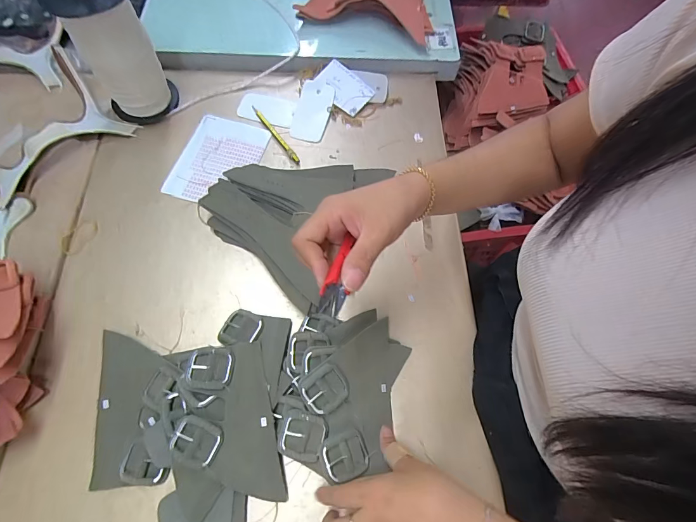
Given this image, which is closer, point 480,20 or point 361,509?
point 361,509

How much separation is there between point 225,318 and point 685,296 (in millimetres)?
414

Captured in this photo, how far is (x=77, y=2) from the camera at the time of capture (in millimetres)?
404

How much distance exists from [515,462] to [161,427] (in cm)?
37.3

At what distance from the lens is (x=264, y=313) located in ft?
1.447

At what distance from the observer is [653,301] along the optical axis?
0.191 metres

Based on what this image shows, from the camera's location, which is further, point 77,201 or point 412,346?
point 77,201

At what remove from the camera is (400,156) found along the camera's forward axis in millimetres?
543

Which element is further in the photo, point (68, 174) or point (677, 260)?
point (68, 174)

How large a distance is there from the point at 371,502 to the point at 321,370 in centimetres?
12.5

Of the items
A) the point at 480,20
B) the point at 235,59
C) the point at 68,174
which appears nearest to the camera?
the point at 68,174

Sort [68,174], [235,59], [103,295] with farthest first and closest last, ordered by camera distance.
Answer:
[235,59] > [68,174] > [103,295]

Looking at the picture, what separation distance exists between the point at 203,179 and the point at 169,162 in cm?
6.9

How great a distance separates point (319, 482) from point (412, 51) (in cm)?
63.3

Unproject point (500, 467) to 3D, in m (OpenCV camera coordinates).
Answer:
(0.161, 0.217, 0.376)

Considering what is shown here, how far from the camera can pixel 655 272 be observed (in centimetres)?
19.2

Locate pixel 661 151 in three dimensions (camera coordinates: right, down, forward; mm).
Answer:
(167, -59, 190)

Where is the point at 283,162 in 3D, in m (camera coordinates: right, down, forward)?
(-0.097, -0.147, 0.532)

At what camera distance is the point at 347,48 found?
583 mm

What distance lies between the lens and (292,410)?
0.382 metres

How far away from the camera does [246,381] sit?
38.6 cm

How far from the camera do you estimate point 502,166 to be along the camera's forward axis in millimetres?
349

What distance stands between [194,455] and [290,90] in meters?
0.525
